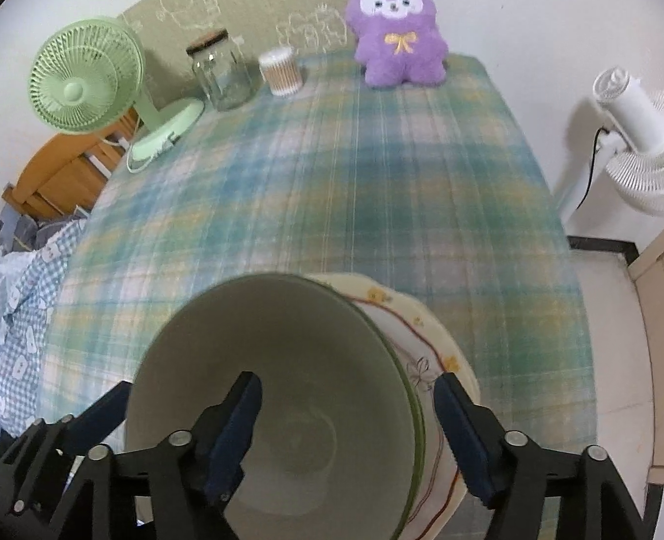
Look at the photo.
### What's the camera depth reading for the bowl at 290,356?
Approximately 5.2 inches.

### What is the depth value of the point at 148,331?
Approximately 10.8 inches.

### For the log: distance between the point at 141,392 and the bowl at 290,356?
Approximately 2.9 inches.

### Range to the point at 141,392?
Approximately 4.3 inches.

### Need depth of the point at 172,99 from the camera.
Approximately 21.6 inches.

